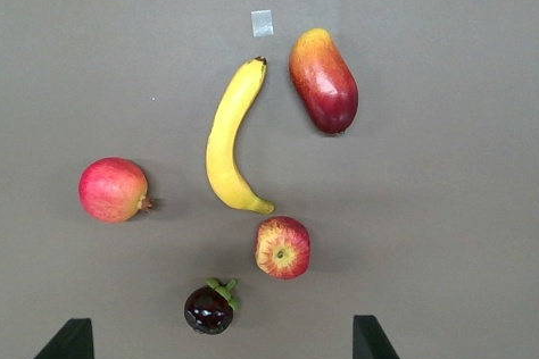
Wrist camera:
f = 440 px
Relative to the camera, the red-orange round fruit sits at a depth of 49.4cm.
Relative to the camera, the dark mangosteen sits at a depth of 53.3cm.
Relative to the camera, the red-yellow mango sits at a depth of 48.4cm.
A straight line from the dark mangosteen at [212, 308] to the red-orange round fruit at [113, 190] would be 18.5cm long.
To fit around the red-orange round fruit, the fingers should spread 7.7cm.
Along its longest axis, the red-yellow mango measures 11.6cm.
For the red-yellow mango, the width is 6.2cm.
